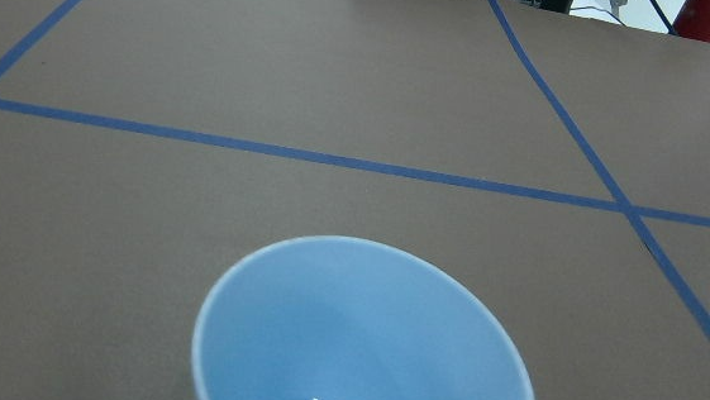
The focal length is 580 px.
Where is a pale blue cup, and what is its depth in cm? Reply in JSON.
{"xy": [346, 360], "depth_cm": 18.9}
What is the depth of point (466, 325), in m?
0.15
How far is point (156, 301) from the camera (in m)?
0.24
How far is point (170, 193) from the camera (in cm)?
29.8
